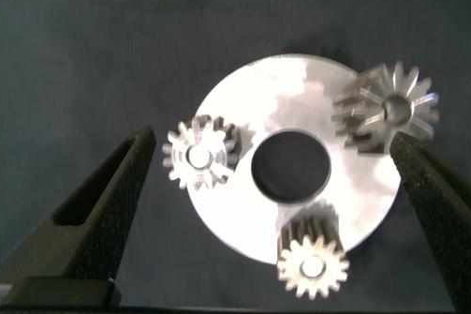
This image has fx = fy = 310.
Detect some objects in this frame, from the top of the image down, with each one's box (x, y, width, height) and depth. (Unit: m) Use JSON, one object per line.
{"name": "silver metal gear", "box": [332, 62, 107, 91], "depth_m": 0.139}
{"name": "silver metal gear", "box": [163, 115, 78, 75], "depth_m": 0.165}
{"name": "silver metal gear", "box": [277, 217, 72, 83], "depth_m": 0.178}

